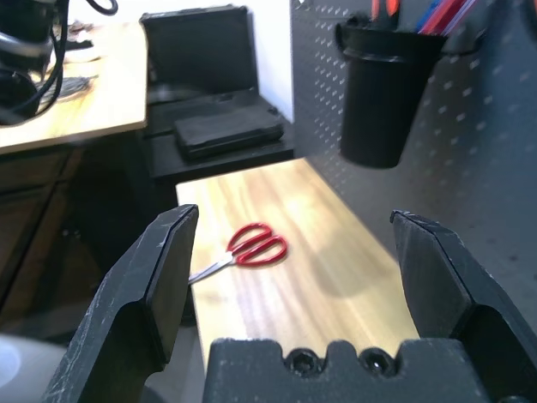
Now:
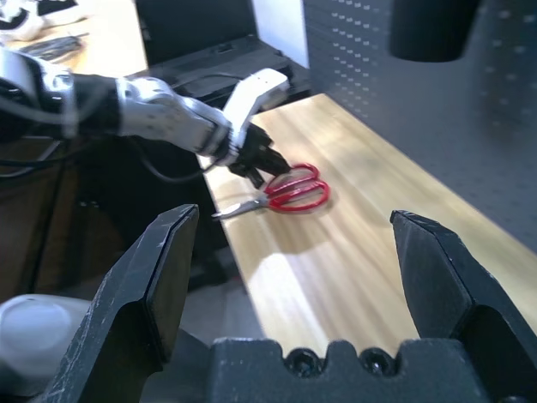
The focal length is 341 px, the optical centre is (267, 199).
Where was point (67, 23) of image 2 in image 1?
[81, 61]
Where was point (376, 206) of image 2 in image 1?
[331, 274]
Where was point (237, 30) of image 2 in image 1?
[239, 83]
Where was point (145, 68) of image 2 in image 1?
[142, 118]
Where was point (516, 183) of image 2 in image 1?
hidden
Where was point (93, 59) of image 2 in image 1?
[98, 100]
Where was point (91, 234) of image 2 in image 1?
[70, 260]
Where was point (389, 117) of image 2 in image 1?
[354, 191]
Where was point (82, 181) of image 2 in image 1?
[68, 211]
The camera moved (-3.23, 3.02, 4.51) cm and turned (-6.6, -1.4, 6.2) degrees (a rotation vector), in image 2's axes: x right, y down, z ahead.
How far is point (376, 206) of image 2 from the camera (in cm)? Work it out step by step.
Same point in image 1: (331, 274)
Lens distortion: small
Corrected for the turn = (331, 274) rotated by (6.6, 1.4, -6.2) degrees = (344, 226)
Disparity in x = 344 - 376 = -32 px
Pixels from centre = 344 - 267 = 77 px
Depth = (focal length * move right - pixels from centre * move ahead) / disparity = (341 * (-3.23) - 77 * 4.51) / (-32) = (-1101.43 - 347.27) / (-32) = -1448.7 / (-32) = 45.3 cm
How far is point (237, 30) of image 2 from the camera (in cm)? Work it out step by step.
Same point in image 1: (239, 83)
Lens distortion: small
Corrected for the turn = (239, 83) rotated by (6.6, 1.4, -6.2) degrees = (231, 41)
Disparity in y = 41 - 30 = 11 px
Pixels from centre = 41 - 199 = -158 px
Depth = (focal length * move down - pixels from centre * move ahead) / disparity = (341 * 3.02 - (-158) * 4.51) / 11 = (1029.82 - (-712.58)) / 11 = 1742.4 / 11 = 158.4 cm
